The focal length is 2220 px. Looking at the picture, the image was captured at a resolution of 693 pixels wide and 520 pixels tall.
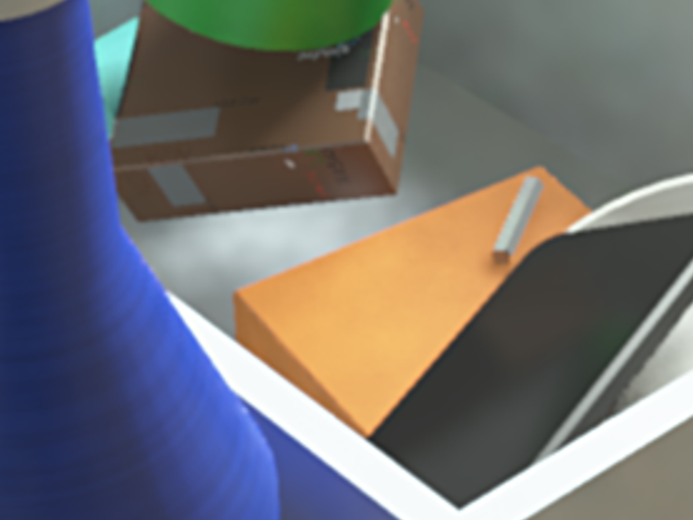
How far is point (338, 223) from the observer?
75.6cm

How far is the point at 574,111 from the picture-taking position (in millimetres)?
780

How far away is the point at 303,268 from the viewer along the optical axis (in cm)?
65.1

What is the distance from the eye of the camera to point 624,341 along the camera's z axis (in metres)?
0.548

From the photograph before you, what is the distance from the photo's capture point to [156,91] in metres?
0.688

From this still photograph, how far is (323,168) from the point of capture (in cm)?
66.1
